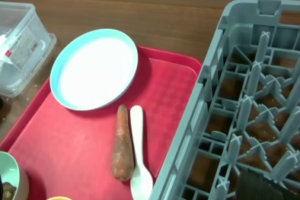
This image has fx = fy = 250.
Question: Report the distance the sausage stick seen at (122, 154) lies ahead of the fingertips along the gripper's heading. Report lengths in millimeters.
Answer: 216 millimeters.

